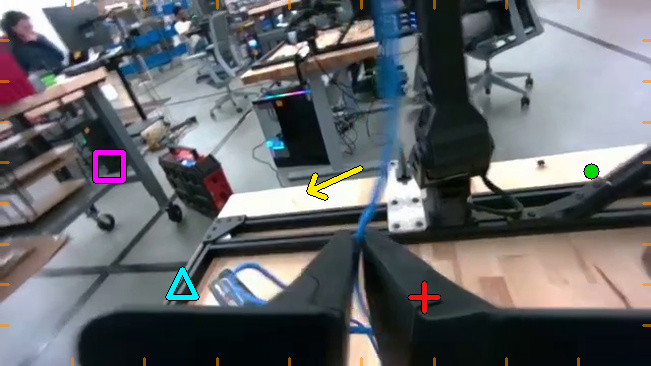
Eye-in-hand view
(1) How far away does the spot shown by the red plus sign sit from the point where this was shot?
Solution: 62 millimetres
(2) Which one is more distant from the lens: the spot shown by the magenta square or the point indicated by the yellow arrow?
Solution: The spot shown by the magenta square
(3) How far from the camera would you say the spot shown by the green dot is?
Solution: 476 millimetres
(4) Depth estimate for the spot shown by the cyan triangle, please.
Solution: 474 millimetres
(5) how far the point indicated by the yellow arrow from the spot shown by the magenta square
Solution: 3300 millimetres
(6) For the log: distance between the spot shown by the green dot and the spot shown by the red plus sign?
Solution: 555 millimetres
